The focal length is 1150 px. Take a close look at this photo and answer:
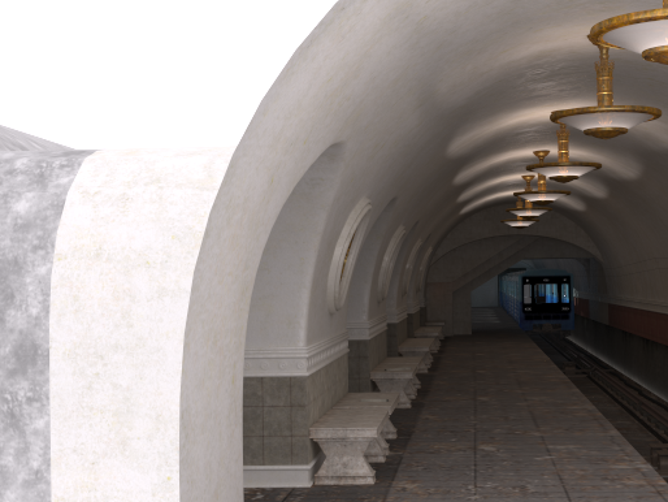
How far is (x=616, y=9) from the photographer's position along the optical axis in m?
9.46

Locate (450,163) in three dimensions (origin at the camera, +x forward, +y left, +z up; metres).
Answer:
(16.85, -1.71, 1.29)

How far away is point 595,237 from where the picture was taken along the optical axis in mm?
32555

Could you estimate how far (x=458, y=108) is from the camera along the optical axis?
1224 cm

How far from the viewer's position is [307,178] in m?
9.55

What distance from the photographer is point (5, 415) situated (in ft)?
25.2

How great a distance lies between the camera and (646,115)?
33.2ft

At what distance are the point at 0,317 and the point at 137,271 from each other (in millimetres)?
950

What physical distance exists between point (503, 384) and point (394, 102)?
10.9 m

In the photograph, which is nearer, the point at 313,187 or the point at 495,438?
the point at 313,187

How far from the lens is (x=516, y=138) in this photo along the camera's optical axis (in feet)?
57.9

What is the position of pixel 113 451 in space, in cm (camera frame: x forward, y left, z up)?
(760, 143, -131)

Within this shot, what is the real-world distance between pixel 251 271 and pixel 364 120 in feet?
6.70

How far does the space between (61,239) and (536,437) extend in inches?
268

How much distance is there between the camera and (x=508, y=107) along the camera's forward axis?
45.9ft

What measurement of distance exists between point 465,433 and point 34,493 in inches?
262

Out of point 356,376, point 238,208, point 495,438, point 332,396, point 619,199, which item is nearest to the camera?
point 238,208

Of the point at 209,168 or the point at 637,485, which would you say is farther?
the point at 637,485

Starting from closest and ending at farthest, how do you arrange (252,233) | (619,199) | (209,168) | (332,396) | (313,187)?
(252,233), (209,168), (313,187), (332,396), (619,199)

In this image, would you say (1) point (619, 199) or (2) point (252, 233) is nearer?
(2) point (252, 233)

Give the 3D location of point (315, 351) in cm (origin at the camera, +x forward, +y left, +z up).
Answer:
(1061, 17, -93)

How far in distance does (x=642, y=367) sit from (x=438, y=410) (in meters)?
14.2

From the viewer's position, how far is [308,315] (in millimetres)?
10248
